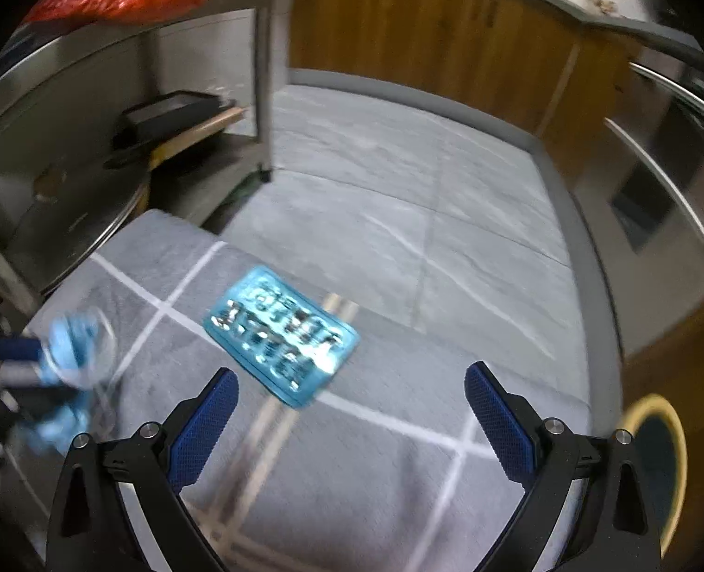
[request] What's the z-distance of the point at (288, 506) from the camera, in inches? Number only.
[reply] 5
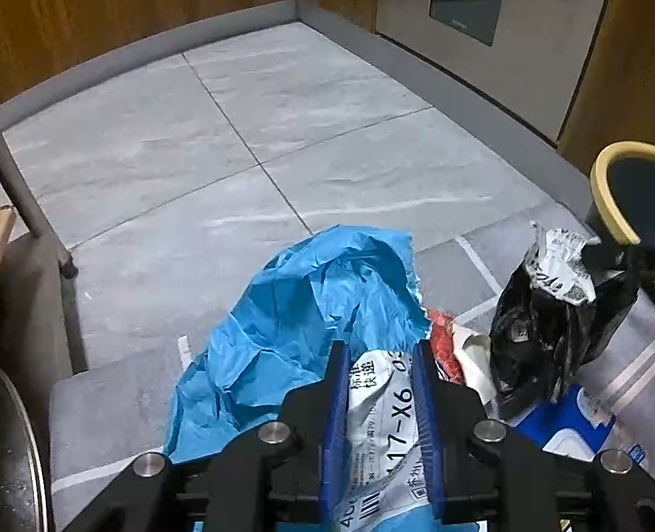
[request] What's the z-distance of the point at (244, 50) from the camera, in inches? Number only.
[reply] 46
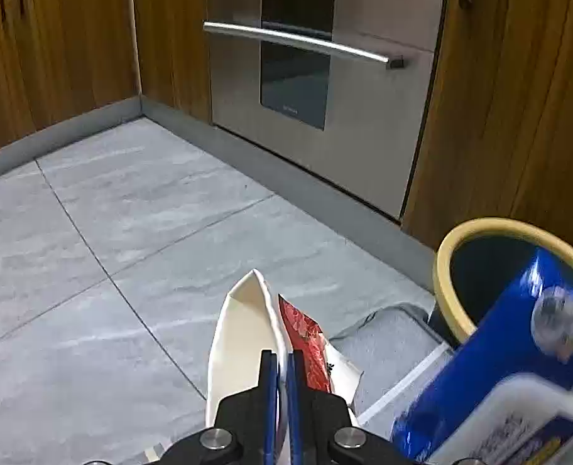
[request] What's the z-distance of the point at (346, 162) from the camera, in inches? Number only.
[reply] 29
